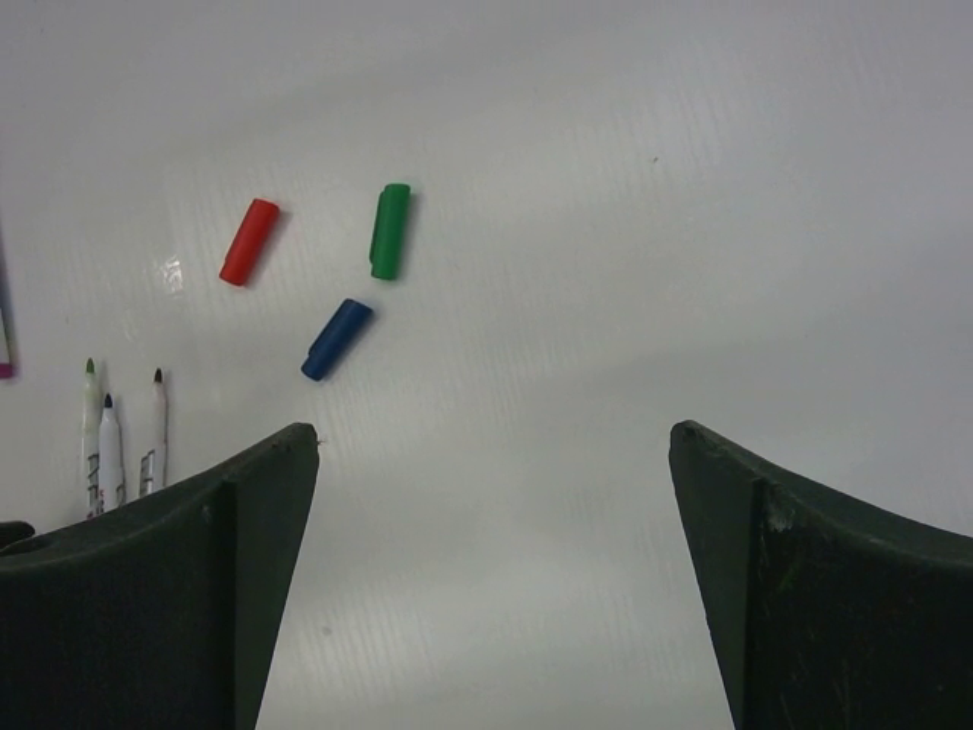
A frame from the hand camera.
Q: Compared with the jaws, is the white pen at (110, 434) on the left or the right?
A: Left.
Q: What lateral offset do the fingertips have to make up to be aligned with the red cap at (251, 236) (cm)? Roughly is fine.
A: Left 11 centimetres.
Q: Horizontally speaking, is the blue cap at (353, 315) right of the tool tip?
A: No.
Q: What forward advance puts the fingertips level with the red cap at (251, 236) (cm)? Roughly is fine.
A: Approximately 14 centimetres.
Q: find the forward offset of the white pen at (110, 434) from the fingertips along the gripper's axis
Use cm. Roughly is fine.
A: Approximately 8 centimetres.
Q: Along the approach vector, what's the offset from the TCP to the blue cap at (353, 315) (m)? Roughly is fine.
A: Approximately 0.10 metres.
